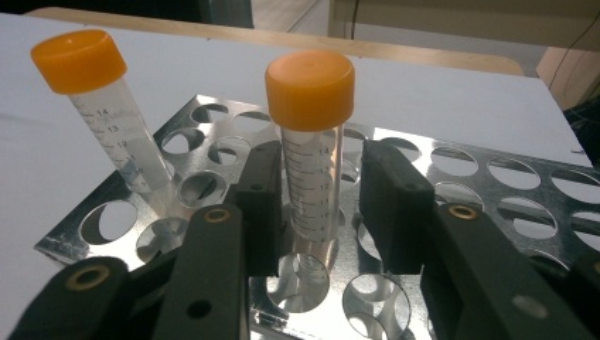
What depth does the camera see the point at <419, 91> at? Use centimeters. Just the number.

32

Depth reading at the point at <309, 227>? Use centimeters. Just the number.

9

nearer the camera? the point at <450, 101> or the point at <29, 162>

point at <29, 162>

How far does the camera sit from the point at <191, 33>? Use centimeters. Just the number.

47

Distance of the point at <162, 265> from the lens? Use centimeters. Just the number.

7

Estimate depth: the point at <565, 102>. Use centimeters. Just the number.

144

